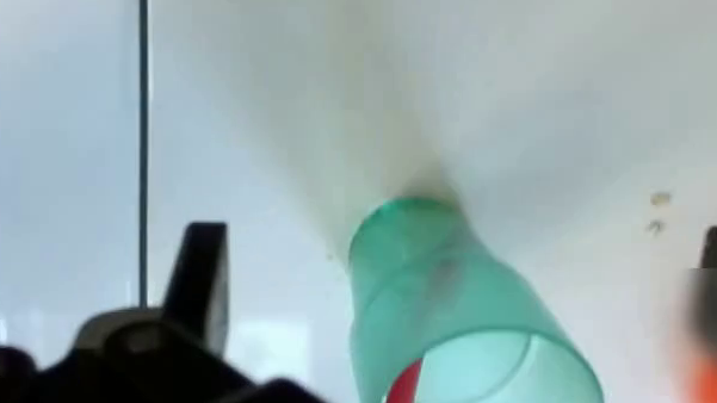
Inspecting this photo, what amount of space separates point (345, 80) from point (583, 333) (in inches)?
7.84

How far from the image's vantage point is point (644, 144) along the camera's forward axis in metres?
0.45

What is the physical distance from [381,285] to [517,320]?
7.4 cm

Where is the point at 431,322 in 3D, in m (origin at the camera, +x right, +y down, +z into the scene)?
(0.026, 0.044, 0.322)

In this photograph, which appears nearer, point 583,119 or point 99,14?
point 99,14

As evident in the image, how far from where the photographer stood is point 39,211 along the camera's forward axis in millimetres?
411

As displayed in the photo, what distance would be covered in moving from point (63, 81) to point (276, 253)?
0.13 metres

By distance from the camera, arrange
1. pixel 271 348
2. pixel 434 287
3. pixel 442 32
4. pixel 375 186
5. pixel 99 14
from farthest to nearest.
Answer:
pixel 271 348 → pixel 375 186 → pixel 442 32 → pixel 99 14 → pixel 434 287

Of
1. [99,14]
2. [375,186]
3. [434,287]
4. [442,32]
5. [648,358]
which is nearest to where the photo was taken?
[434,287]

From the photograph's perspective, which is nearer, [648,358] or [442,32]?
[442,32]

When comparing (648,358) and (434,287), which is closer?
(434,287)

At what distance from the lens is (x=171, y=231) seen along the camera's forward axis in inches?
16.80

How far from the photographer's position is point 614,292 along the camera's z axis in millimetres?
483

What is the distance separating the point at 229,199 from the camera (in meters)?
0.42

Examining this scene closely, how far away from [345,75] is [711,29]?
0.583ft

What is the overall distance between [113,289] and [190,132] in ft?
0.30

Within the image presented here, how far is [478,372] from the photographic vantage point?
0.40 m

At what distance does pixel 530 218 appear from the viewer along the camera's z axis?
0.46 m

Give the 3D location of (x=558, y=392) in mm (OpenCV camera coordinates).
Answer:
(79, 76, 359)

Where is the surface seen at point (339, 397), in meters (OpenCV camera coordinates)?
(-0.011, 0.107, 0.483)

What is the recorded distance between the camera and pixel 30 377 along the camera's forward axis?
0.11m

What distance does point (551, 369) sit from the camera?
367mm

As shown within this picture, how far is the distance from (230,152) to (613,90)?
0.19 metres
